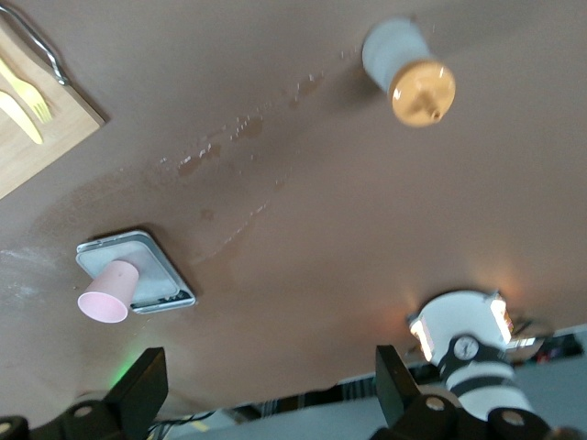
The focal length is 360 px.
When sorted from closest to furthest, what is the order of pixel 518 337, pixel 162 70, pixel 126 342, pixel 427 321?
pixel 162 70
pixel 427 321
pixel 518 337
pixel 126 342

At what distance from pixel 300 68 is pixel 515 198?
392mm

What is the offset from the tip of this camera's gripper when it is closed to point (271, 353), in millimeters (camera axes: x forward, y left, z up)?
(701, 49, -263)

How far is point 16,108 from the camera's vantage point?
0.47m

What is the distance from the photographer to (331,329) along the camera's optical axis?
792 mm

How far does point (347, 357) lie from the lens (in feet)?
2.83

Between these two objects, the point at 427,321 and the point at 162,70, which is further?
the point at 427,321

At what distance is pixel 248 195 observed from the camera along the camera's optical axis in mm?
569

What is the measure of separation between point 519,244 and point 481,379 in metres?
0.24

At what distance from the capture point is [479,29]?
16.18 inches

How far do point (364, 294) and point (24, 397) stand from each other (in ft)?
3.61

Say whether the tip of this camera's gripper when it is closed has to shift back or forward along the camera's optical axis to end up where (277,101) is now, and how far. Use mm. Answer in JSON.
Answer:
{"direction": "forward", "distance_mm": 308}

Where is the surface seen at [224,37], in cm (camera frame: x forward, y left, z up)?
(42.5, 8.6, 22.2)

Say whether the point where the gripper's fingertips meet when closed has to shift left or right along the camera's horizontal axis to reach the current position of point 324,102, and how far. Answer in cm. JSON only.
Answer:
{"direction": "right", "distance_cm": 4.9}

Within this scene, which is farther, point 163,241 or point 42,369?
point 42,369

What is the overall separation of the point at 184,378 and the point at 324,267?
57.5cm

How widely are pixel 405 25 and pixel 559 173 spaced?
33.3 centimetres

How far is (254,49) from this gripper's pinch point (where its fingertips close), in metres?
0.38

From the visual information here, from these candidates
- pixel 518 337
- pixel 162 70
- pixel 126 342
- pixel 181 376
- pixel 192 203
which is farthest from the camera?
pixel 181 376

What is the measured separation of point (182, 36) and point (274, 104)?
136 mm

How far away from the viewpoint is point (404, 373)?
12.4 cm

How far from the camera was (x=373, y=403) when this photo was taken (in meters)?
1.41

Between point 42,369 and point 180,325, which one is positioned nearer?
point 180,325

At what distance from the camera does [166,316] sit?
0.78m

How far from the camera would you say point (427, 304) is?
27.93 inches

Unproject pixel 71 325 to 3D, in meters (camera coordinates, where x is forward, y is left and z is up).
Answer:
(0.823, 0.524, -0.245)

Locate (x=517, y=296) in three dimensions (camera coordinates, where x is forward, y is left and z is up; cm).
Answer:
(70.1, -44.3, -15.0)
